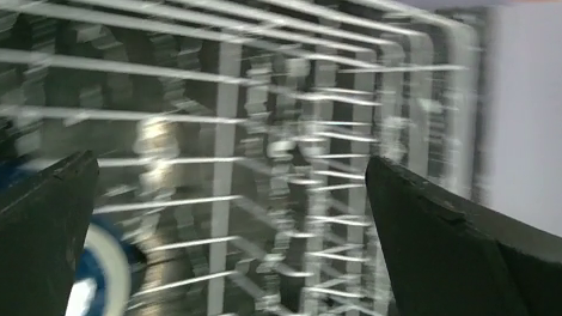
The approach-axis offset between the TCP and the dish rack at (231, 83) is 7.1 inches.
